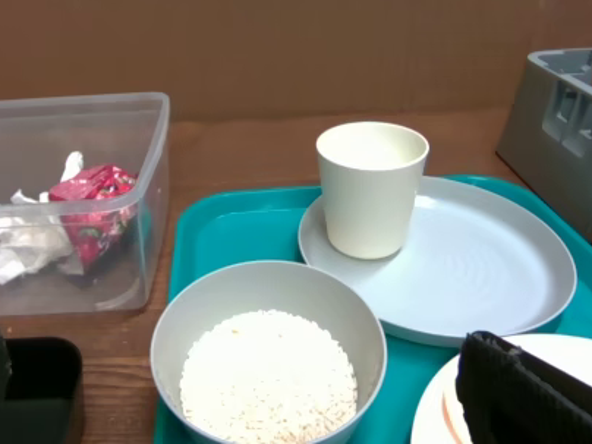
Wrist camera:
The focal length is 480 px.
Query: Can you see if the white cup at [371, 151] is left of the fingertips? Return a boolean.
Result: false
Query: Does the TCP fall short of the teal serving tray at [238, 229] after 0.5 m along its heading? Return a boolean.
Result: false
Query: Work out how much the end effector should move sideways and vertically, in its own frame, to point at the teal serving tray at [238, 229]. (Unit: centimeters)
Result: In the end effector's frame, pointing the fingers straight at the teal serving tray at [238, 229] calls for a shift of 0.3 cm right and 14.4 cm down.
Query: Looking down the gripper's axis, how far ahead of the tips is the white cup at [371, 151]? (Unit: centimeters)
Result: Depth-wise, along the approach, the white cup at [371, 151] lies in front of the fingers by 26.4 cm.
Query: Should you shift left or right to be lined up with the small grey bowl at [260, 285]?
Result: To center on the small grey bowl at [260, 285], the arm must translate right.
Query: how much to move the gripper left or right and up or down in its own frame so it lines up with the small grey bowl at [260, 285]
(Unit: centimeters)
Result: In the end effector's frame, pointing the fingers straight at the small grey bowl at [260, 285] calls for a shift of 1.7 cm right and 11.8 cm down.
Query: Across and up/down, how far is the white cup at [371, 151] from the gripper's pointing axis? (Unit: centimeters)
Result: The sideways and vertical offset from the gripper's axis to the white cup at [371, 151] is 10.4 cm right and 6.7 cm down.
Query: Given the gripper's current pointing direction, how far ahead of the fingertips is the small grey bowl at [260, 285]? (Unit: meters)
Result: The forward offset of the small grey bowl at [260, 285] from the gripper's fingertips along the gripper's pointing direction is 0.170 m.
